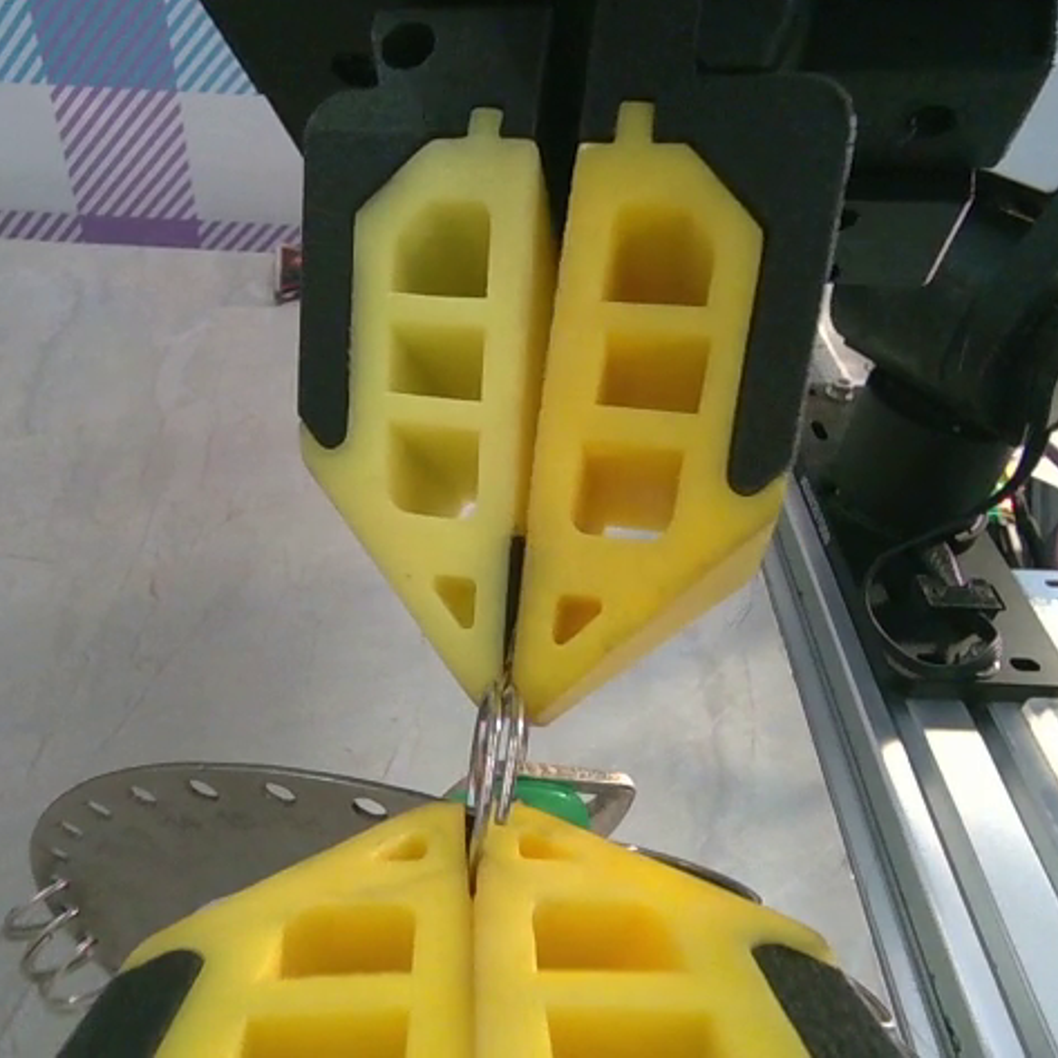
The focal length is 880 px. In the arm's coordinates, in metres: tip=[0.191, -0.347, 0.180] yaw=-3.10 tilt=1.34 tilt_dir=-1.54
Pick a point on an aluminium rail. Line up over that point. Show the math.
Aluminium rail: at (1014, 790)
Spot straight below the gripper: (473, 856)
Gap right in the picture ≈ 0.188 m
Gap up in the picture ≈ 0.119 m
Picture right, in the arm's axes = (cos(yaw), sin(yaw)) = (cos(-3.10), sin(-3.10)) = (-0.999, -0.042)
Picture up, in the arm's axes = (-sin(yaw), cos(yaw)) = (0.042, -0.999)
Move = gap right × picture right + gap up × picture up = 0.188 × (-0.999, -0.042) + 0.119 × (0.042, -0.999) = (-0.183, -0.127) m
New position = tip + move = (0.191, -0.347) + (-0.183, -0.127) = (0.008, -0.474) m
Length of the move = √((-0.183)² + (-0.127)²) = 0.223 m
Lined up already (within 0.02 m)? 0.223 ≥ 0.02, so no
